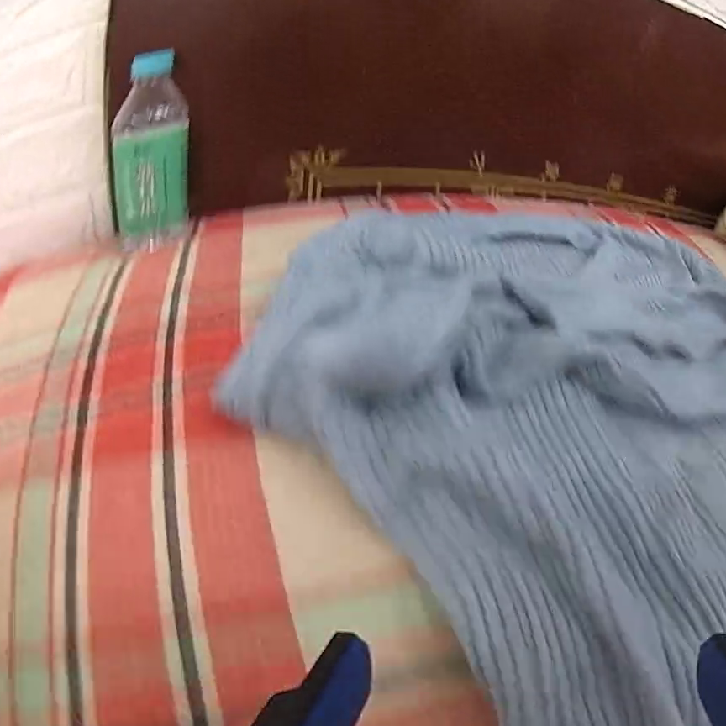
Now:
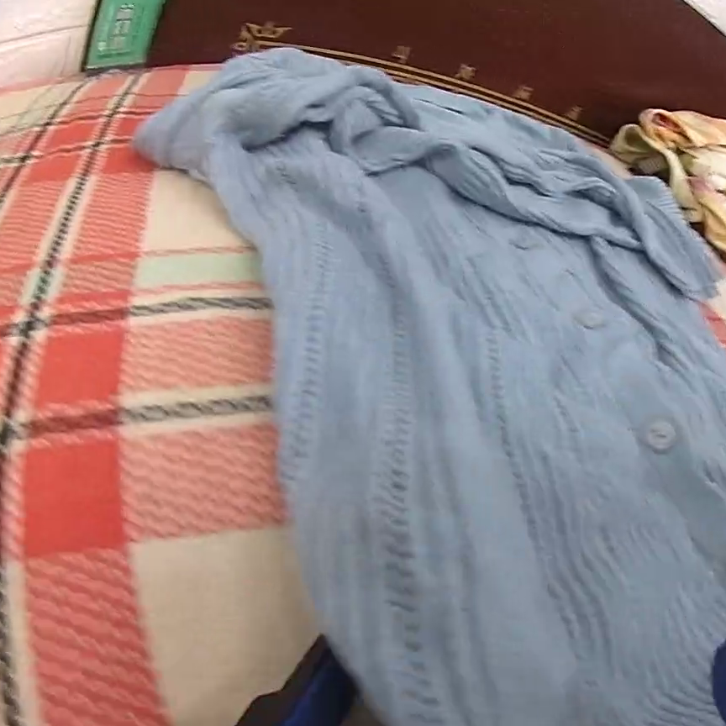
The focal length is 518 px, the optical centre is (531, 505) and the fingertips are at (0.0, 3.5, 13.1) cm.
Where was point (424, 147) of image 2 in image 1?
[566, 358]
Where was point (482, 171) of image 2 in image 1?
[637, 381]
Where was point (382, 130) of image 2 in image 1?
[516, 345]
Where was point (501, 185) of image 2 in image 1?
[655, 388]
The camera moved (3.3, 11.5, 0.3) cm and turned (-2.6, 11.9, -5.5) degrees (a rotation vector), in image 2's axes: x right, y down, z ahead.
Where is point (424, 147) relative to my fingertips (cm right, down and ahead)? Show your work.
In image 1: (566, 358)
Lens distortion: too large to triangulate
Estimated depth: about 23.2 cm
Right of the camera: about -5.9 cm
Down from the camera: about -19.8 cm
From the fingertips = (right, down, depth) - fingertips = (-5.9, -19.8, 23.2) - (0.0, 3.5, 13.1) = (-5.9, -23.3, 10.1) cm
Is that point where the fingertips would close? no
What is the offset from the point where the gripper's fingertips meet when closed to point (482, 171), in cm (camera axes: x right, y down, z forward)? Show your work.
In image 1: (637, 381)
Lens distortion: too large to triangulate
Estimated depth: about 24.7 cm
Right of the camera: about -2.8 cm
Down from the camera: about -18.8 cm
From the fingertips = (right, down, depth) - fingertips = (-2.8, -18.8, 24.7) - (0.0, 3.5, 13.1) = (-2.8, -22.3, 11.6) cm
Is that point where the fingertips would close? no
